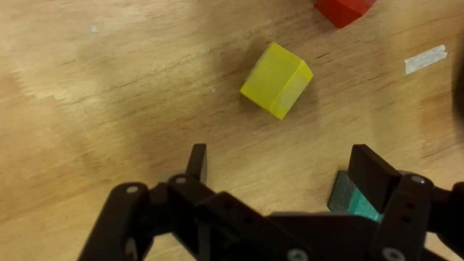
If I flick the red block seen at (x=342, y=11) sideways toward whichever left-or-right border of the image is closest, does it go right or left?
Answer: Right.
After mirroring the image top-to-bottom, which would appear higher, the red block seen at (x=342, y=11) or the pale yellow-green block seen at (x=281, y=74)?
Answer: The pale yellow-green block.
